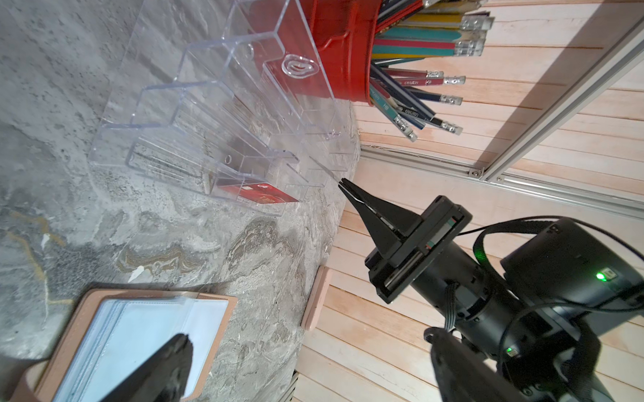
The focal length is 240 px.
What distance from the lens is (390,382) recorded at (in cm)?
72.8

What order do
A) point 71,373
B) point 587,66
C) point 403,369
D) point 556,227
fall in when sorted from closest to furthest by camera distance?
point 71,373
point 556,227
point 587,66
point 403,369

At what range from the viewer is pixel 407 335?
2.442ft

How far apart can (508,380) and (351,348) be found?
63.7 centimetres

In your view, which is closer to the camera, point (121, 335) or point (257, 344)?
point (121, 335)

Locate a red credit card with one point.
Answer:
(262,197)

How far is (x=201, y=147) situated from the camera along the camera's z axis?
8.03 inches

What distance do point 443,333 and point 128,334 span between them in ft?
0.680

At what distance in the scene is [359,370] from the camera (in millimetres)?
753

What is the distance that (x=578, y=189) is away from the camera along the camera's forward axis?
2.279 feet

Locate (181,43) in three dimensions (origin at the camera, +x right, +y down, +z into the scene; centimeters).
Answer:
(-9.9, -10.3, 16.8)

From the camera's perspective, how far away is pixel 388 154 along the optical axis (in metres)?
0.840

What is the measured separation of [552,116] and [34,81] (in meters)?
0.627

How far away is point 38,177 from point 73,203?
0.065 ft

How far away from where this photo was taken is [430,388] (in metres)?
0.705

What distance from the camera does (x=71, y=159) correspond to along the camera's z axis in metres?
0.125

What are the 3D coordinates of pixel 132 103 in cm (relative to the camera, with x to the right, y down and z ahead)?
(-11.9, -5.7, 14.7)

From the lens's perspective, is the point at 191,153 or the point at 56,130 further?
the point at 191,153
